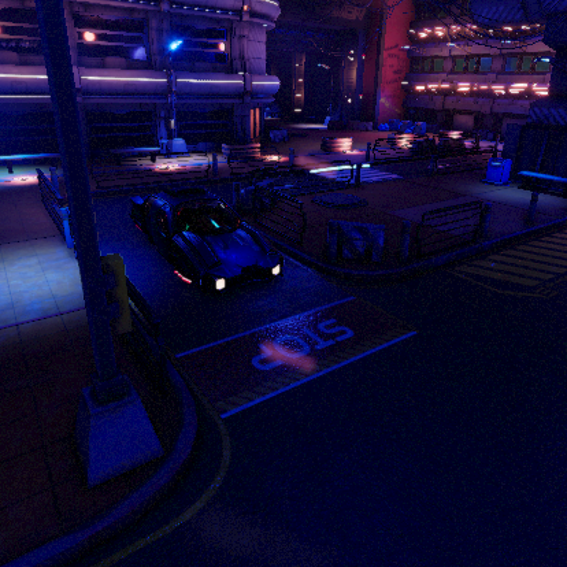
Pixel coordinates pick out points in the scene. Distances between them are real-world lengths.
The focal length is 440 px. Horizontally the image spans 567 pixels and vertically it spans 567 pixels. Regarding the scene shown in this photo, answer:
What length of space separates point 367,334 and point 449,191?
1280cm

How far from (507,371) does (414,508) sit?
11.1ft

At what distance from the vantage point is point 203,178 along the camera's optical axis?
795 inches

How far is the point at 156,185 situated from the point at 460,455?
16455 mm

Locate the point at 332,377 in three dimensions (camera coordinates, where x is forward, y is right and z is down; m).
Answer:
(7.26, 0.81, 1.50)

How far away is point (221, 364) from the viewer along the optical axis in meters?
7.57

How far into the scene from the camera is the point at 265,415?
6.48 m

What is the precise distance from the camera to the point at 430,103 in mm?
40531

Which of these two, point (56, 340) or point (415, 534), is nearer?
point (415, 534)

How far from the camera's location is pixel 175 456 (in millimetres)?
5578

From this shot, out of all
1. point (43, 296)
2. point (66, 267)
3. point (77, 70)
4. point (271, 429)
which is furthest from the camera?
point (77, 70)

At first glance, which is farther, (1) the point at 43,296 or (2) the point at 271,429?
(1) the point at 43,296

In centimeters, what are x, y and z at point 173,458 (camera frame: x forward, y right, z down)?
(556, -131, 208)

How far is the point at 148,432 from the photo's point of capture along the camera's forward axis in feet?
17.9

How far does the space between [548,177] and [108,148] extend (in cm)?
2252

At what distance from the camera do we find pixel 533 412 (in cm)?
649

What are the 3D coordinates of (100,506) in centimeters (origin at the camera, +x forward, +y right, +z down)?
(499, -193, 234)

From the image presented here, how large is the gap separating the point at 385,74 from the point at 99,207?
113ft

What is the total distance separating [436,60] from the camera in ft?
130

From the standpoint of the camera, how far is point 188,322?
8.82 m

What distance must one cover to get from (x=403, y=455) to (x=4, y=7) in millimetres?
25263

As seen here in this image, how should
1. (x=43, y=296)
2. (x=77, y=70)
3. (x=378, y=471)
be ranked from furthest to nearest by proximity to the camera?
(x=77, y=70) → (x=43, y=296) → (x=378, y=471)
